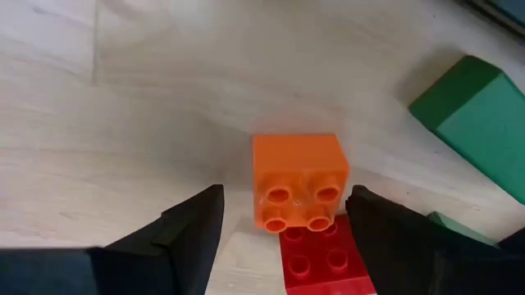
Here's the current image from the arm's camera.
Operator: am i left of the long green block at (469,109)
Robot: Yes
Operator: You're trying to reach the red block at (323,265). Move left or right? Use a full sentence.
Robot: To line up with the red block at (323,265), the gripper must shift right.
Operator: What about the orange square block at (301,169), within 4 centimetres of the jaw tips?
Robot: Yes
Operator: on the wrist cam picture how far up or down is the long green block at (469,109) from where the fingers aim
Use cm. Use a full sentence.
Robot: The up/down offset of the long green block at (469,109) from the tool axis, in the gripper's frame, is 3.9 centimetres up.
